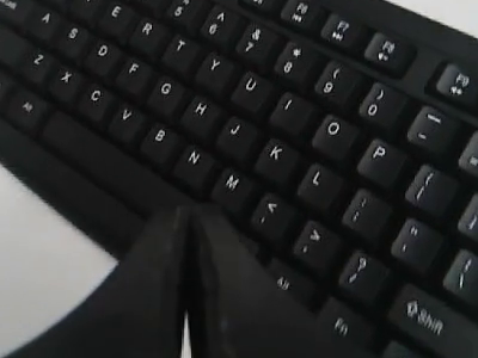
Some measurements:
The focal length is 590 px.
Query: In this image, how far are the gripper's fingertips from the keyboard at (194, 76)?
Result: Around 14.6 cm to the keyboard at (194, 76).
